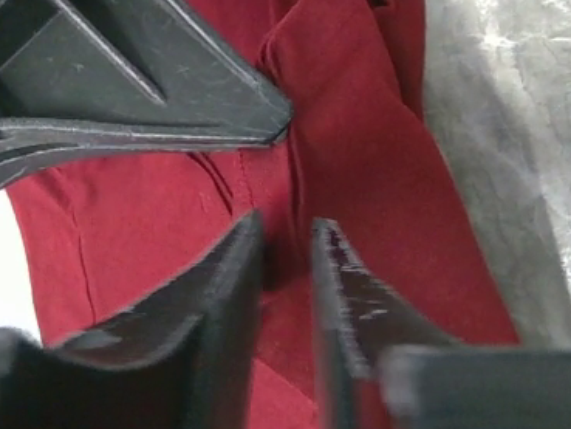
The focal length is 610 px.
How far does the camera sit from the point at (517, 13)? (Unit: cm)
20.2 cm
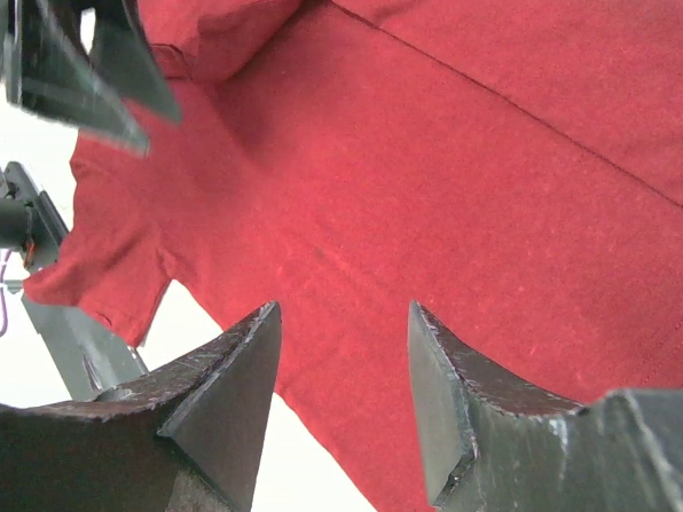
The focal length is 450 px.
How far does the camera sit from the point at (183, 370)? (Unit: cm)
9.1 cm
